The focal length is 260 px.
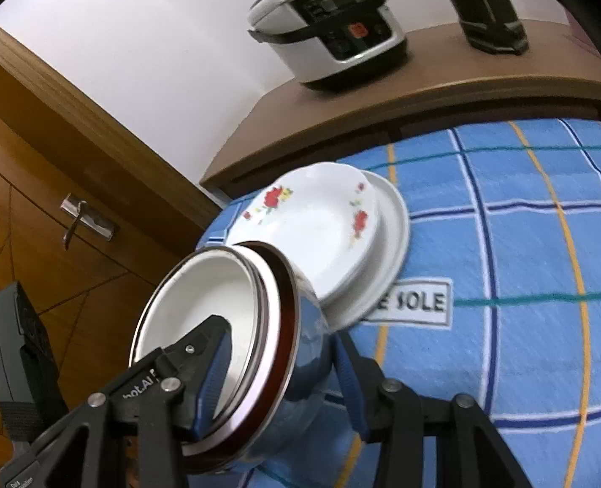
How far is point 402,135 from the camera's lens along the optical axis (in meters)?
0.30

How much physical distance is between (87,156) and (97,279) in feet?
0.92

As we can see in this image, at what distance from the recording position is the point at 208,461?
6.5 cm

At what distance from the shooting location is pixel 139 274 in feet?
1.78

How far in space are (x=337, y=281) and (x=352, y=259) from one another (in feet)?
0.07

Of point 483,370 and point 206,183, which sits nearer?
point 483,370

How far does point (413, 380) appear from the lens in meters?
0.14

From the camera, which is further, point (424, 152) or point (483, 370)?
point (424, 152)

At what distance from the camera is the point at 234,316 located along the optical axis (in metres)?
0.15

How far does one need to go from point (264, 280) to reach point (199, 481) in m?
0.23

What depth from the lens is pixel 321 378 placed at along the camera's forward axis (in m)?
0.10

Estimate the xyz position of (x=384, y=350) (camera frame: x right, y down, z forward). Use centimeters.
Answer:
(5.9, 7.2, 16.2)

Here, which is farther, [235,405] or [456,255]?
[456,255]

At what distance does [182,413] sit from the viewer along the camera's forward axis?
0.06 meters

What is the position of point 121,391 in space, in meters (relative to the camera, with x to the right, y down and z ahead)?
(-0.067, 0.054, 0.068)

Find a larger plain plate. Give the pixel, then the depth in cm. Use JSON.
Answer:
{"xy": [393, 235], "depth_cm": 21.1}

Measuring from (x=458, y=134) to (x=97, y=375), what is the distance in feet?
2.56

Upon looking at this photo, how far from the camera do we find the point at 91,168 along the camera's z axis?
1.209ft
